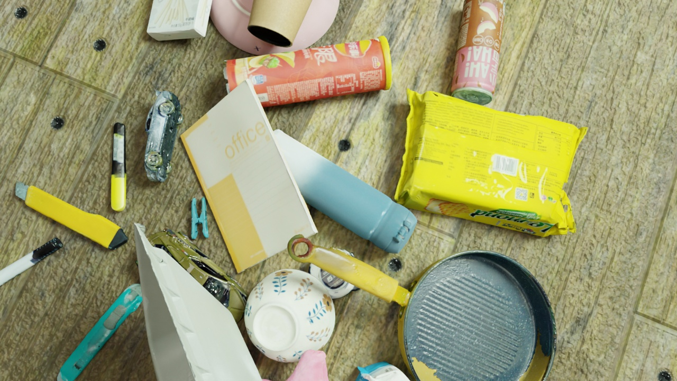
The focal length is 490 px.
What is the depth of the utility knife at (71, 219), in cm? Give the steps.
Edge pixels: (15, 183), (126, 242)
True size parallel to the image plane ≈ 16.5 cm
Size in pixels = sqrt((126 - 15)^2 + (242 - 183)^2) = 126 px
Distance from the camera = focal length * true size / size in pixels = 490 * 16.5 / 126 = 64.2 cm
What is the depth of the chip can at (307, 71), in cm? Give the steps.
Edge pixels: (226, 86), (391, 61)
True size parallel to the image plane ≈ 22.3 cm
Size in pixels = sqrt((391 - 226)^2 + (86 - 61)^2) = 167 px
Distance from the camera = focal length * true size / size in pixels = 490 * 22.3 / 167 = 65.4 cm
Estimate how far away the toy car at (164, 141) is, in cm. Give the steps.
Edge pixels: (171, 92), (149, 179)
True size parallel to the image plane ≈ 11.9 cm
Size in pixels = sqrt((171 - 149)^2 + (179 - 92)^2) = 90 px
Distance from the camera = focal length * true size / size in pixels = 490 * 11.9 / 90 = 64.8 cm
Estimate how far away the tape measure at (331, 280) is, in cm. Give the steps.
Edge pixels: (334, 248), (334, 299)
True size parallel to the image plane ≈ 6.5 cm
Size in pixels = 299 - 248 = 51 px
Distance from the camera = focal length * true size / size in pixels = 490 * 6.5 / 51 = 62.5 cm
